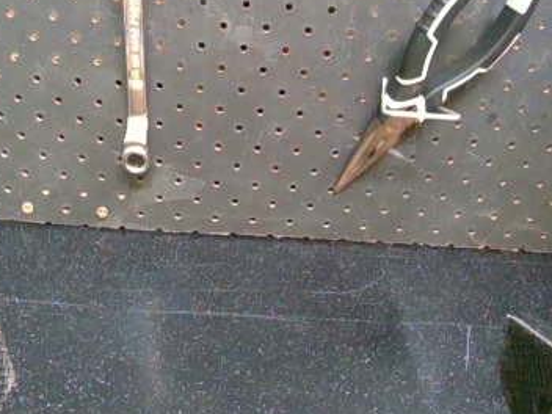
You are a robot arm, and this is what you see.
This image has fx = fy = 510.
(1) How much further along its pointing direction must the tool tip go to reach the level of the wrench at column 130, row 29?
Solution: 9.0 in.
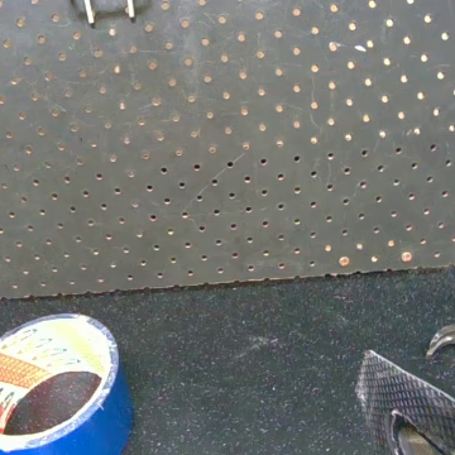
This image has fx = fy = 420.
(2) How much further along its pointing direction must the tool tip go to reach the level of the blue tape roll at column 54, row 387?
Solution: 4.8 in.
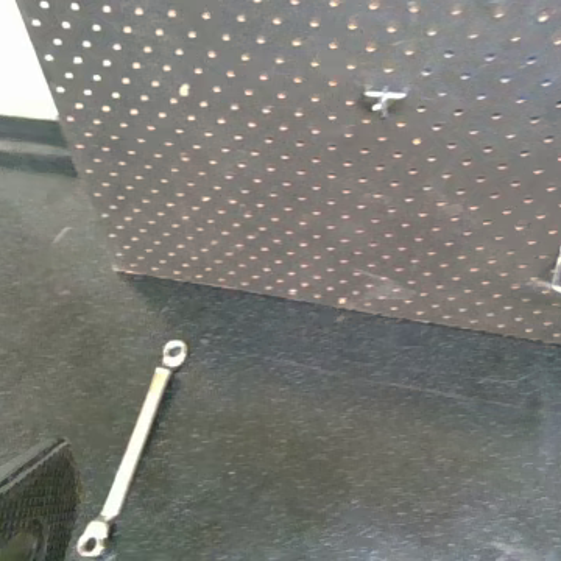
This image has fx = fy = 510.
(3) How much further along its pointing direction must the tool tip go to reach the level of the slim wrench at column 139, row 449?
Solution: 9.8 in.
